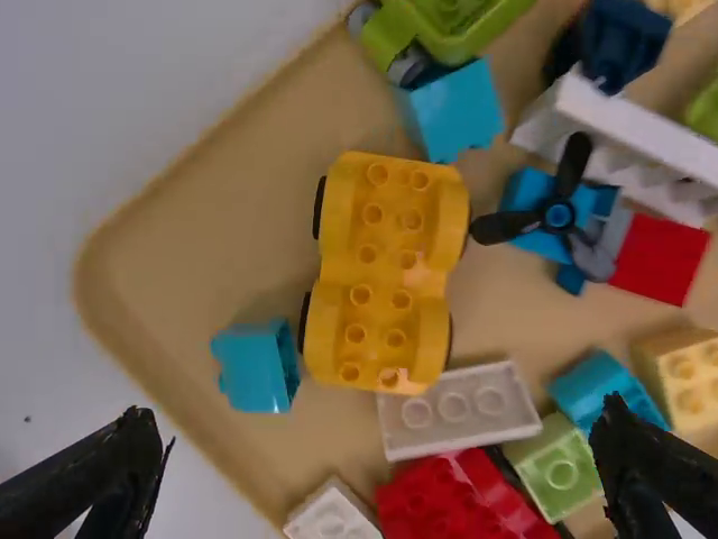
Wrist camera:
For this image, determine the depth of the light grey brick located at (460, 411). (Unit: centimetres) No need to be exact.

Roughly 19 centimetres.

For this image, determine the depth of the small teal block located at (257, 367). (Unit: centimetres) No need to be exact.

Roughly 18 centimetres.

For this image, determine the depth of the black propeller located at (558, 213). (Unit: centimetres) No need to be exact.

Roughly 18 centimetres.

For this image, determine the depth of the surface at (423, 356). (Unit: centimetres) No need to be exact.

Roughly 16 centimetres.

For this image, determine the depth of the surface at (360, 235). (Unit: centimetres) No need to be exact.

Roughly 17 centimetres.

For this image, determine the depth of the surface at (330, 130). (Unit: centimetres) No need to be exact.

Roughly 20 centimetres.

